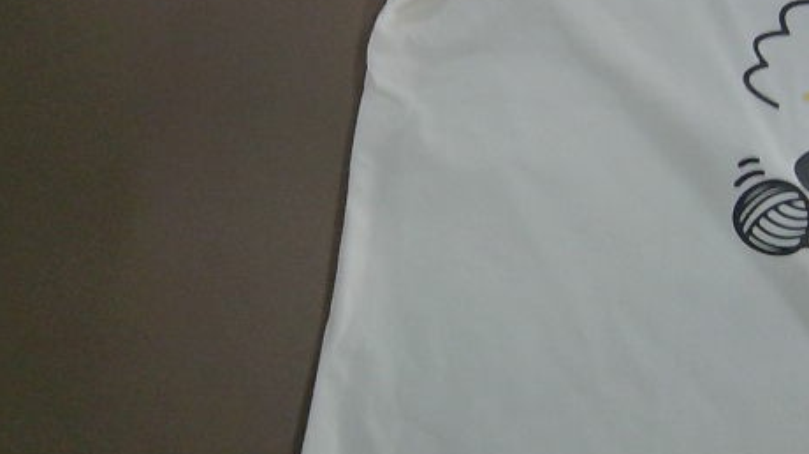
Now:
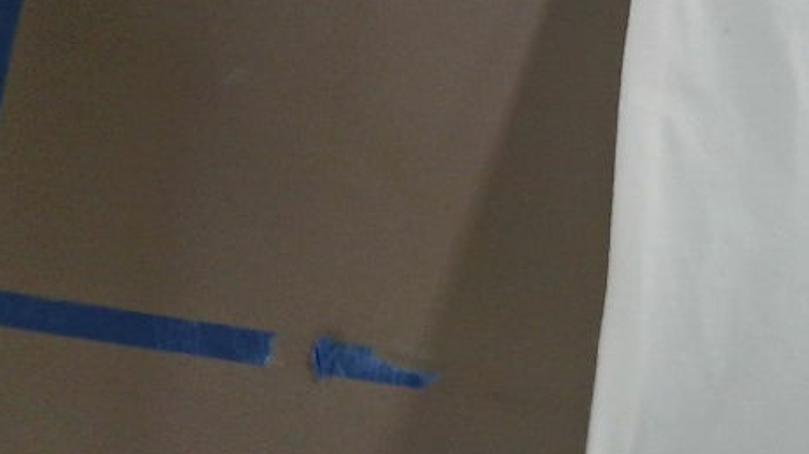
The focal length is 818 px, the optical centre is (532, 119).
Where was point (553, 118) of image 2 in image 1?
out of view
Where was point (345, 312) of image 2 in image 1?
out of view
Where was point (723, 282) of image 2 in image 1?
out of view
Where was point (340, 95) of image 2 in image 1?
out of view
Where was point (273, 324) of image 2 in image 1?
out of view
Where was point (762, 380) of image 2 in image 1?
out of view
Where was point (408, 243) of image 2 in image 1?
out of view
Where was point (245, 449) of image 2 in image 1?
out of view
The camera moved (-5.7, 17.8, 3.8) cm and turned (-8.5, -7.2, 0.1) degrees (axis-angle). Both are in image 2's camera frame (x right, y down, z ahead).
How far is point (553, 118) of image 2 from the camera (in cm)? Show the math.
In image 1: out of view, so can't triangulate
Depth ≈ 25.3 cm
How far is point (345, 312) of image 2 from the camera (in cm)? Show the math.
In image 1: out of view, so can't triangulate
Depth ≈ 24.6 cm
